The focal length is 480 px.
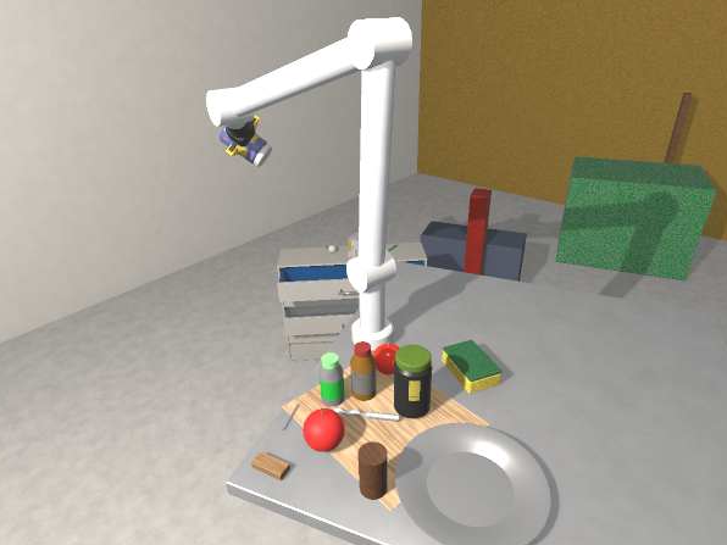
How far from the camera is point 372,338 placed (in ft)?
3.25

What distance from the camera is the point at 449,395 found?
0.89m

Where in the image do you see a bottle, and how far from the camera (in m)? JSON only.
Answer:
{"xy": [331, 381], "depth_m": 0.839}

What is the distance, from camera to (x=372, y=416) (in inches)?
32.86

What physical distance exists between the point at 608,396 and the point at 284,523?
1210mm

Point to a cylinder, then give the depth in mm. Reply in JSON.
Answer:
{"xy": [373, 470], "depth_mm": 671}

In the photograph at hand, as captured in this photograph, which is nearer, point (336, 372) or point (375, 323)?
point (336, 372)

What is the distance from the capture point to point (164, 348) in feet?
8.18

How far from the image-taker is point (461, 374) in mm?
901

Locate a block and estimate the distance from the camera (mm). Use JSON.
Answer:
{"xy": [271, 466], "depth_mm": 743}

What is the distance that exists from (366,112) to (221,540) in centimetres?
147.7

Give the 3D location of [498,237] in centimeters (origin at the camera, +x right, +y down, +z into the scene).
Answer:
(77.2, -20.3, 274.3)

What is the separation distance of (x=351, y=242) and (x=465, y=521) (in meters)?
1.54

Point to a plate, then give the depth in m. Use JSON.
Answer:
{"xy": [472, 489], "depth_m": 0.709}

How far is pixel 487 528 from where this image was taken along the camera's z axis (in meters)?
0.65

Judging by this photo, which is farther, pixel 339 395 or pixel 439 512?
pixel 339 395

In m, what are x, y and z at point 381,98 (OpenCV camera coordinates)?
(0.028, -0.276, 0.757)

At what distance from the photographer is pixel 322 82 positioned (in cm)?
81.2

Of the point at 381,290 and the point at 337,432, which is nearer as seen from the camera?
the point at 337,432

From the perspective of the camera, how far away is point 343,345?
3.368 ft

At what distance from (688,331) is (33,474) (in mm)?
2215
